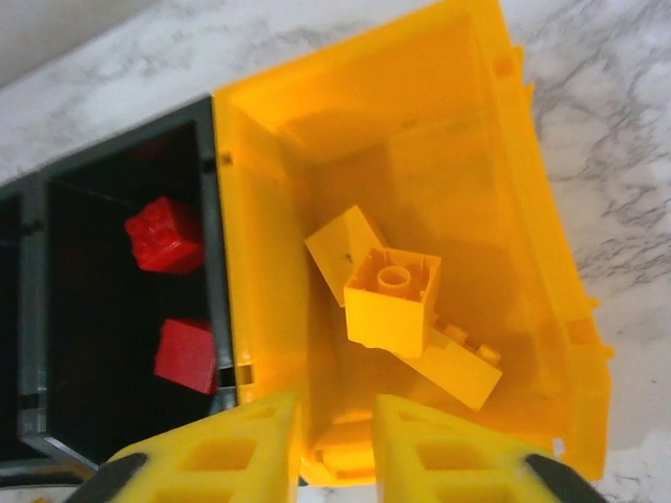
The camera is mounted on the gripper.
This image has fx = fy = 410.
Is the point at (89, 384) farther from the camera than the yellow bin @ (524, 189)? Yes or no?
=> Yes.
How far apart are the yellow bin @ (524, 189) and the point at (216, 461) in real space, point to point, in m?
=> Approximately 0.115 metres.
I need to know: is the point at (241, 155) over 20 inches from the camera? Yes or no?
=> No.
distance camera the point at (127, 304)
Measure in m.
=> Depth: 0.248 metres.
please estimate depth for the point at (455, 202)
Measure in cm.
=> I'd estimate 21.1 centimetres.
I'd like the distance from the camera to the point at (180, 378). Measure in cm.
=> Somewhere near 22.2 centimetres.
